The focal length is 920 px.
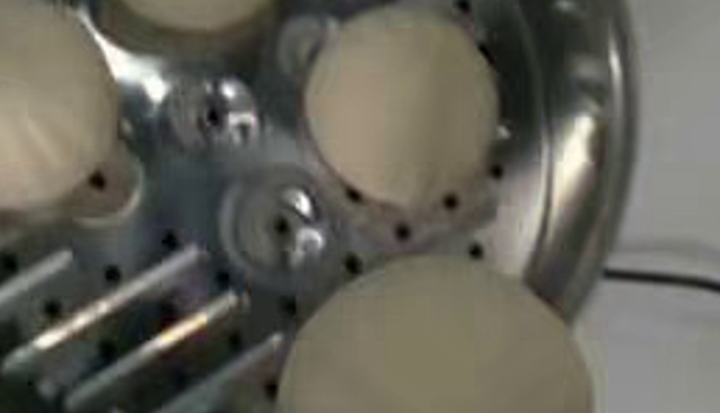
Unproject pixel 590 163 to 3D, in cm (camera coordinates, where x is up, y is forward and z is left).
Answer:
(1.5, 32.7, -8.3)

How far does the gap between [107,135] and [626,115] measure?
18.5 centimetres

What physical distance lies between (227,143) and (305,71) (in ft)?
0.14

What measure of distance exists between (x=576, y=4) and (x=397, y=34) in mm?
67

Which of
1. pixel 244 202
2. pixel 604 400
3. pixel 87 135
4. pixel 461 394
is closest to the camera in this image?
pixel 461 394

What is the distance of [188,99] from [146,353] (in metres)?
0.10

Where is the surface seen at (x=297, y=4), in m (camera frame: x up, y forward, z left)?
(0.083, 0.382, 0.026)

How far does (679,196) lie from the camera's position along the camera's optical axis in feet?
1.82

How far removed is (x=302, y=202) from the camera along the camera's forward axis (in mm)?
362

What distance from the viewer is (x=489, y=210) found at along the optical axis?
371 mm

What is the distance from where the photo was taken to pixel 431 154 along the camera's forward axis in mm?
340

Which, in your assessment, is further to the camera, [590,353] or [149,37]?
[590,353]

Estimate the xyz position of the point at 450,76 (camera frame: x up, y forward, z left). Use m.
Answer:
(0.048, 0.338, -0.034)

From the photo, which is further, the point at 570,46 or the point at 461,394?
the point at 570,46

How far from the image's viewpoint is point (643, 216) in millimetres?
549

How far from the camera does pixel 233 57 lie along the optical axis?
0.37 metres

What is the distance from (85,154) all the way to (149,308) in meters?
0.06

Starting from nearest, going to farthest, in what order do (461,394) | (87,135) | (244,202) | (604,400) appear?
(461,394), (87,135), (244,202), (604,400)

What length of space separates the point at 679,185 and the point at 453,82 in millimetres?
275

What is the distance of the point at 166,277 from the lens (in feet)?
1.14

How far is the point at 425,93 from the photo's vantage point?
33.5 cm

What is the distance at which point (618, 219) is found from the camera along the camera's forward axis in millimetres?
305

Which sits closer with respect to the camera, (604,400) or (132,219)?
(132,219)
